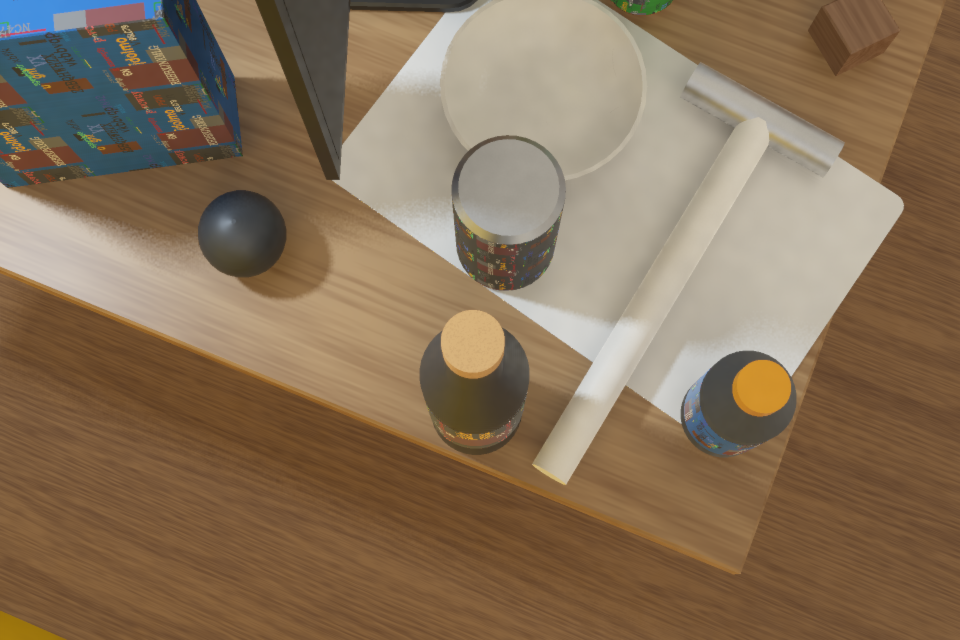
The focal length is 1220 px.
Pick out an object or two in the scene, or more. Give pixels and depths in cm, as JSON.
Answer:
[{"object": "can", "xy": [507, 211], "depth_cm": 69.6}, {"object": "hammer", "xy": [684, 249], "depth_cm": 79.1}]

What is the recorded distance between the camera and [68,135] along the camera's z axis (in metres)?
0.757

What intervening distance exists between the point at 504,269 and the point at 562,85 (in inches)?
6.34

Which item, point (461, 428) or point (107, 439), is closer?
point (461, 428)

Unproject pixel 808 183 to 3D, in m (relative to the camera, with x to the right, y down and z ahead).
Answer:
(0.223, -0.092, 0.827)

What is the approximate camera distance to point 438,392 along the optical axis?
64.0 centimetres

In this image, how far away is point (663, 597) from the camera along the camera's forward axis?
1.361 m

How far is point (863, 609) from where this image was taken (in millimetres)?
1357

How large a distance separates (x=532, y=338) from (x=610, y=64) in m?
0.195

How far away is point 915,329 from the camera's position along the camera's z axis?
1424 mm

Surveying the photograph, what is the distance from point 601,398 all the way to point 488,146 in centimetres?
17.9

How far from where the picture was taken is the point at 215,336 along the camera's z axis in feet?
2.650

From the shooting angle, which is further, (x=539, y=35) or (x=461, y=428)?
(x=539, y=35)

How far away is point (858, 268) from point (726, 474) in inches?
6.52

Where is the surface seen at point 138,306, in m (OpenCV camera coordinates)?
(-0.227, -0.009, 0.812)

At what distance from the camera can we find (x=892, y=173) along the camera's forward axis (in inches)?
57.62

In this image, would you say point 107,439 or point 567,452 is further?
point 107,439

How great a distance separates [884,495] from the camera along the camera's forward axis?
1.384 metres
